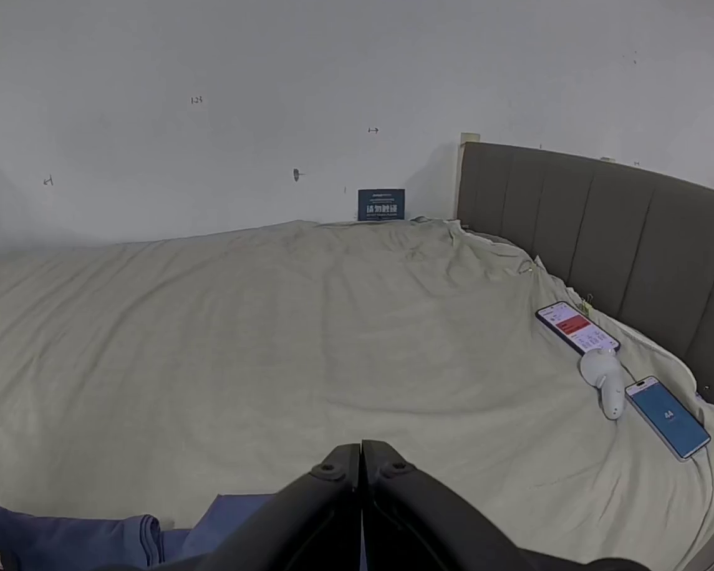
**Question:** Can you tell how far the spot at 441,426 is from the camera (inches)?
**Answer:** approximately 15 in

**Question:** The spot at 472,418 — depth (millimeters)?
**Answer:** approximately 401 mm

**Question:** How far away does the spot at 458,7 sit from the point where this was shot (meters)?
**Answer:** approximately 1.02 m

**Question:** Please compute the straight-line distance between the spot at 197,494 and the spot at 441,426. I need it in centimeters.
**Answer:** approximately 28 cm

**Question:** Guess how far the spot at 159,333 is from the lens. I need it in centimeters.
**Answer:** approximately 55 cm

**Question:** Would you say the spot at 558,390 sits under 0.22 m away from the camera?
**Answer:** no

